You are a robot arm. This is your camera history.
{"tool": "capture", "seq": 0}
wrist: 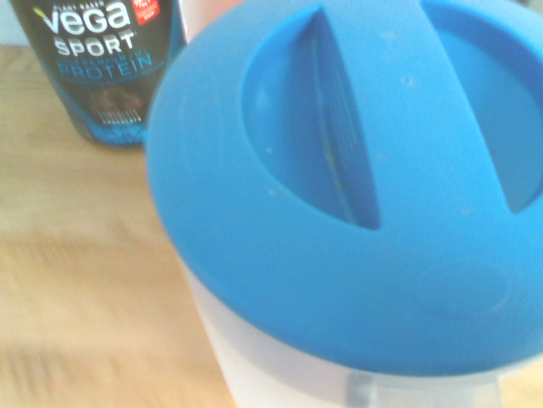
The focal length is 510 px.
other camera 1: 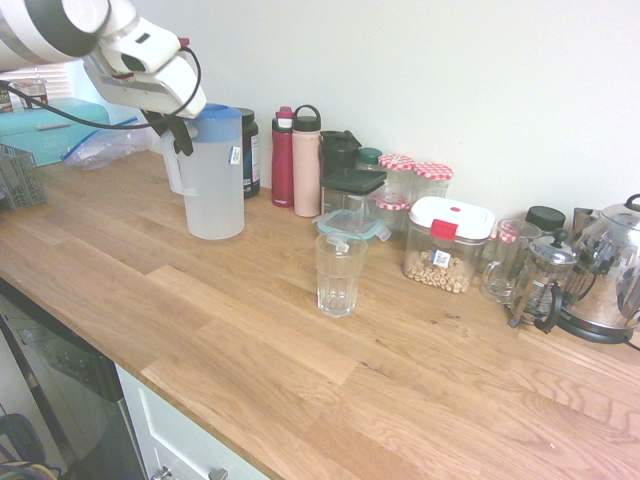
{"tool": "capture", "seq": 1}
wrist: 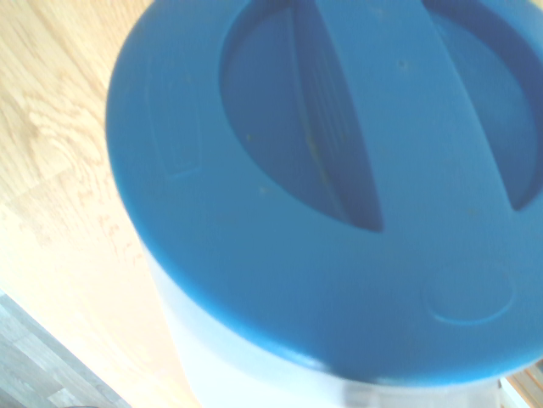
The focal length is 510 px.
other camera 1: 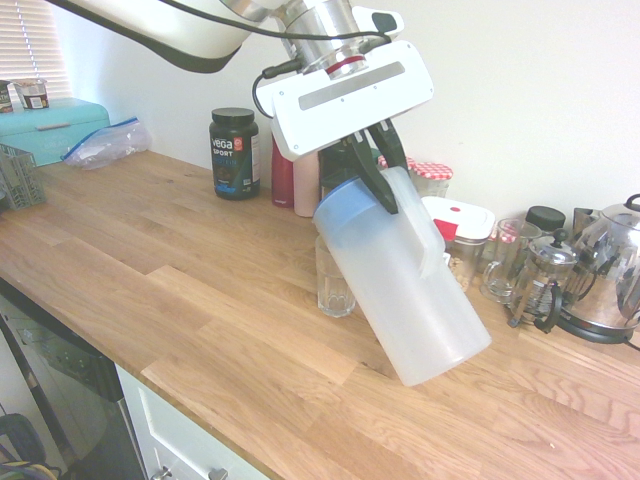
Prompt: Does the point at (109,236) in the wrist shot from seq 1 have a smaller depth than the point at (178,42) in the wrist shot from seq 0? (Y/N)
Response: Y

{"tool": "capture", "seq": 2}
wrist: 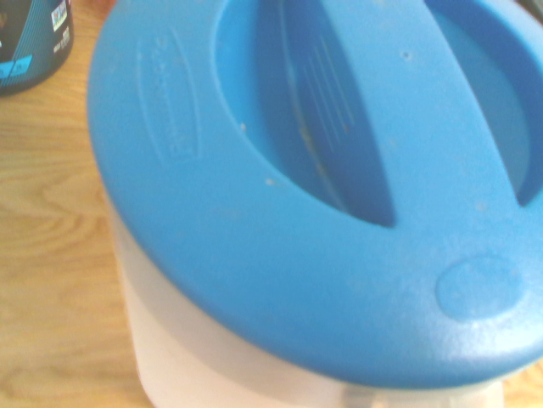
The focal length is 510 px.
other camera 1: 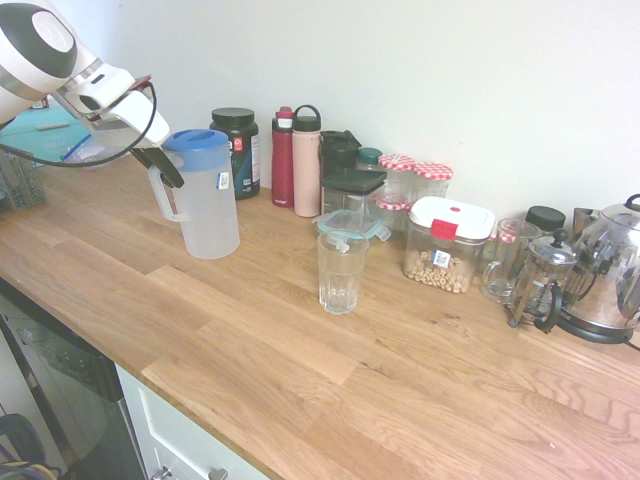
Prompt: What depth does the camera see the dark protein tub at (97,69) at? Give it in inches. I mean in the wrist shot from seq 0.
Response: Roughly 15.6 inches

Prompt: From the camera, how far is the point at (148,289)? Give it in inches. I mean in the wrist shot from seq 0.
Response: Roughly 16.5 inches

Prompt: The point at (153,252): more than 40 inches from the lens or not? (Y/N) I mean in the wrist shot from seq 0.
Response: N

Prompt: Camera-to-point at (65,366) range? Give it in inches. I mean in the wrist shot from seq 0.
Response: Roughly 15.3 inches

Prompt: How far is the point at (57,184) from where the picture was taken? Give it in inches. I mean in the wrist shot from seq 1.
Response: Roughly 12.8 inches

